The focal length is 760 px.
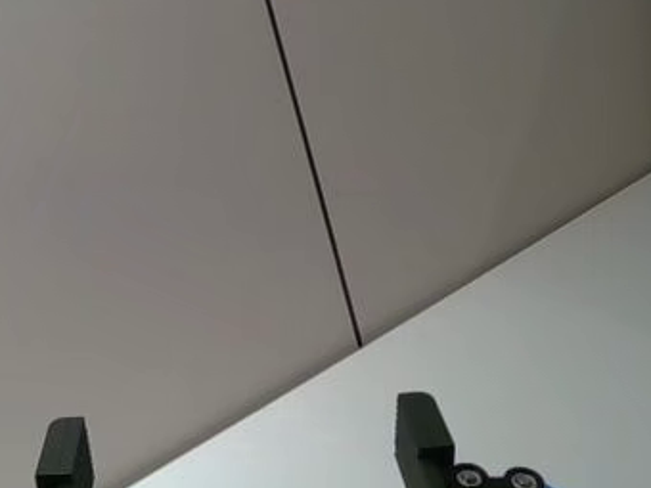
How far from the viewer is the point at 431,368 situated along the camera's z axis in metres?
0.578

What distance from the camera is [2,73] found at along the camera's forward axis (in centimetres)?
42.5

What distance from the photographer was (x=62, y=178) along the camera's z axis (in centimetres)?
45.9

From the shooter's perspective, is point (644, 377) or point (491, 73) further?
point (491, 73)

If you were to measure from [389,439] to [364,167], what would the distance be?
0.670 feet

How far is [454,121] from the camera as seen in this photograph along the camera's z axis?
0.640 meters

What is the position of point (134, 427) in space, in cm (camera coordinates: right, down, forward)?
(-13.2, 12.7, 52.0)

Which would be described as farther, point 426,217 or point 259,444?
point 426,217

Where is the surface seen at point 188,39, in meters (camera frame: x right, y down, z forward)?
(-0.091, -0.137, 0.491)

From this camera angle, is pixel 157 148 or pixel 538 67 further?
pixel 538 67

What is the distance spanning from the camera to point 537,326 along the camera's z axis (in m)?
0.598

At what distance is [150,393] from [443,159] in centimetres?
30.3

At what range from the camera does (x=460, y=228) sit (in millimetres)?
670

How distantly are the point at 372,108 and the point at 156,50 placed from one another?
0.605 feet

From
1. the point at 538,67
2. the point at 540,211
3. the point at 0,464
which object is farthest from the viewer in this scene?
the point at 540,211

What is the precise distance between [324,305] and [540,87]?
0.918 feet

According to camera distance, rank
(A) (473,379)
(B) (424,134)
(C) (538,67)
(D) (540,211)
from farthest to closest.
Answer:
(D) (540,211) → (C) (538,67) → (B) (424,134) → (A) (473,379)

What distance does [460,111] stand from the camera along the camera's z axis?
64.1 centimetres

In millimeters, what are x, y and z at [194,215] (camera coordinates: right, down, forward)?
(-91, -20, 518)

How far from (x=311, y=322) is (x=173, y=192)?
159mm

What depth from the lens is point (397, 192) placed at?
0.620m

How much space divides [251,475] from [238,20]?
1.002 feet

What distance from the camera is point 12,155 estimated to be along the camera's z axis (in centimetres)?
43.7
